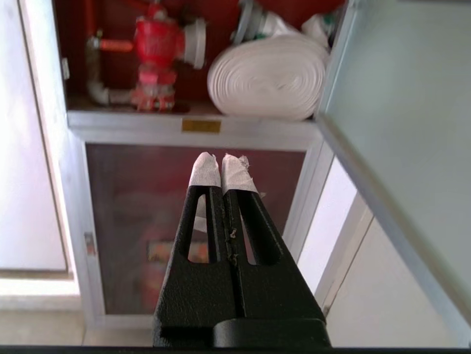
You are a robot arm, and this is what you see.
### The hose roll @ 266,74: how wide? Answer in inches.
7.0

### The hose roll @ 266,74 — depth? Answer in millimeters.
747

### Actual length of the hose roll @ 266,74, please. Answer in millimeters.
264

